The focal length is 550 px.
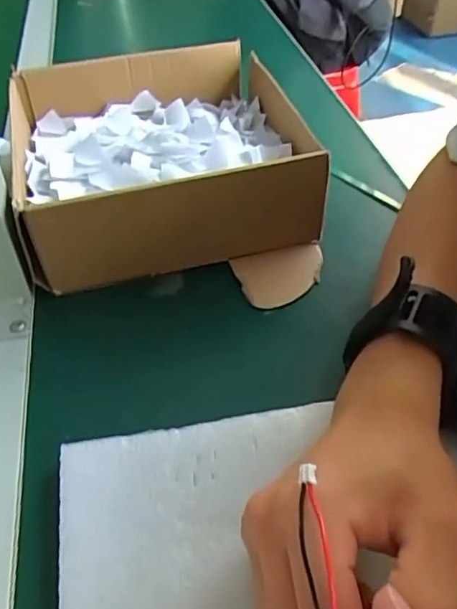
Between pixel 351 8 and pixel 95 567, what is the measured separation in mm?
1323

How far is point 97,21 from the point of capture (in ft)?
3.043

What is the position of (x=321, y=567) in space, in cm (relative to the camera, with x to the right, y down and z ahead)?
(2.9, 8.3, 17.4)

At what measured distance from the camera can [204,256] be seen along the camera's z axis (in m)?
0.384

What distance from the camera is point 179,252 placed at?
37.5cm

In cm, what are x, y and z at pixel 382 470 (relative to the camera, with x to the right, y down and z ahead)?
(5.5, 5.9, 19.7)

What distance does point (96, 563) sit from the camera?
237mm

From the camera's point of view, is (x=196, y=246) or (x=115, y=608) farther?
(x=196, y=246)

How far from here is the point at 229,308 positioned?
14.53 inches

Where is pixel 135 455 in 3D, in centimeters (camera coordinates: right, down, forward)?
(-4.7, 7.6, 27.7)

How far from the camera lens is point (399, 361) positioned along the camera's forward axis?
257 millimetres

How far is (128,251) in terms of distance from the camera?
0.363 meters

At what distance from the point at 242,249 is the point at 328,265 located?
0.202 feet

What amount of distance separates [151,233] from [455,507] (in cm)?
23.9

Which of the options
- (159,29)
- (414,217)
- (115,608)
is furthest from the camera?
(159,29)

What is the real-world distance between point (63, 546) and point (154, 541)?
40 millimetres

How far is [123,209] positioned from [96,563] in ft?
0.650

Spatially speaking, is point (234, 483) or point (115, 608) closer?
point (115, 608)

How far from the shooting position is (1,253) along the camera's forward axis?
1.115ft

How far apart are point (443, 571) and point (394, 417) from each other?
68mm

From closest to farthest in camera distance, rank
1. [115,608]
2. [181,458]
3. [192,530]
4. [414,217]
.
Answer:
[115,608]
[192,530]
[181,458]
[414,217]

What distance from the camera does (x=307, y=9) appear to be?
48.00 inches

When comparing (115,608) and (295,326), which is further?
(295,326)
